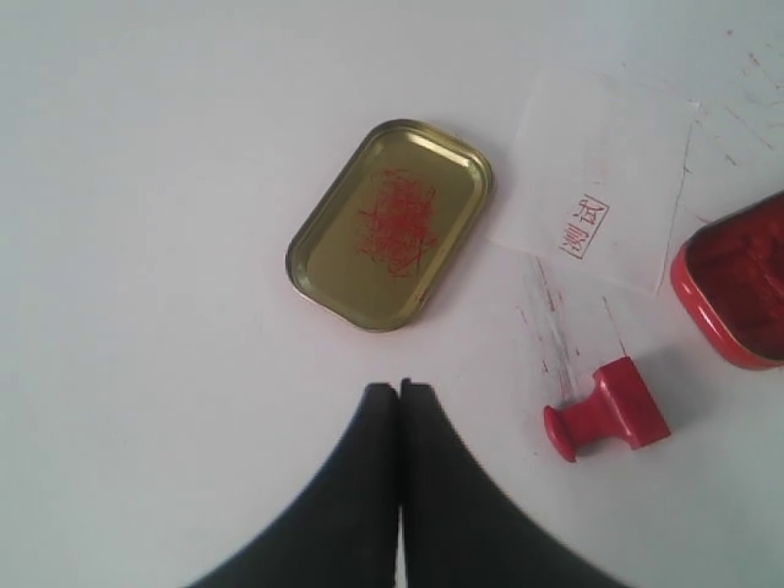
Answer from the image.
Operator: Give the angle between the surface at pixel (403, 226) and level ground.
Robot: about 0 deg
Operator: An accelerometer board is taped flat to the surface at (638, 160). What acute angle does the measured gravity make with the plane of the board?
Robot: about 90 deg
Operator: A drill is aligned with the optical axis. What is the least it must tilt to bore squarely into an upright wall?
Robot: about 68 deg
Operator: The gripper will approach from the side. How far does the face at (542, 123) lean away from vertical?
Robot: about 90 deg
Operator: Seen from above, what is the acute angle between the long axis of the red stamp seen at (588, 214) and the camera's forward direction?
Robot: about 30 deg
